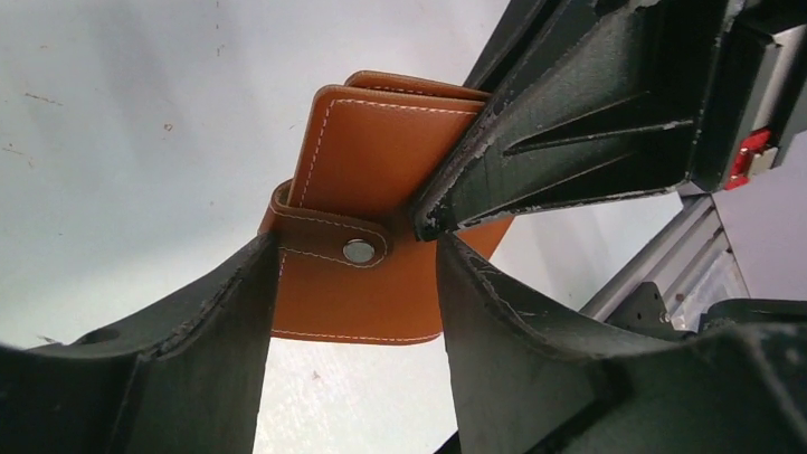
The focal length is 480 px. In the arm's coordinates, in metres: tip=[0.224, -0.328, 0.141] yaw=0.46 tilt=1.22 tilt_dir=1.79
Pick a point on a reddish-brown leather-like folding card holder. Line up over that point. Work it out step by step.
Reddish-brown leather-like folding card holder: pixel (389, 121)
Where the gripper would land: (356, 244)
Offset right in the picture ≈ -0.011 m (as if seen from straight overhead; perspective puts the point's pixel right of the landing spot)
Offset up in the picture ≈ 0.027 m
Picture right, in the arm's axes = (cos(yaw), sin(yaw)) = (cos(0.46), sin(0.46)) = (0.896, 0.444)
Picture up, in the arm's axes = (-sin(yaw), cos(yaw)) = (-0.444, 0.896)
Move = offset right · picture right + offset up · picture up = -0.011 · (0.896, 0.444) + 0.027 · (-0.444, 0.896) = (-0.022, 0.019) m
Target = tip + move = (0.224, -0.328) + (-0.022, 0.019) = (0.202, -0.309) m
Length of the move = √((-0.022)² + 0.019²) = 0.029 m
Lined up before the move (within 0.02 m)? 0.029 ≥ 0.02, so no
